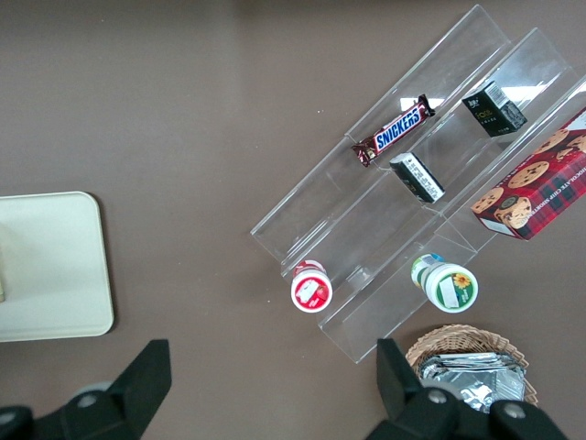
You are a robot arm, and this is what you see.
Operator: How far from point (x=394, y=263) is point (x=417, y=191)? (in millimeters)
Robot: 162 mm
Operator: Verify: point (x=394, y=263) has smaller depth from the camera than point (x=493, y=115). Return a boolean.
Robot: false
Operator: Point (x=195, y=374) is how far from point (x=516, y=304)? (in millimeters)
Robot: 576 mm
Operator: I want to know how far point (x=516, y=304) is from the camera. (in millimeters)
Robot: 632 mm
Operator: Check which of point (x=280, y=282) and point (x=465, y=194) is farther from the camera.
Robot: point (x=280, y=282)
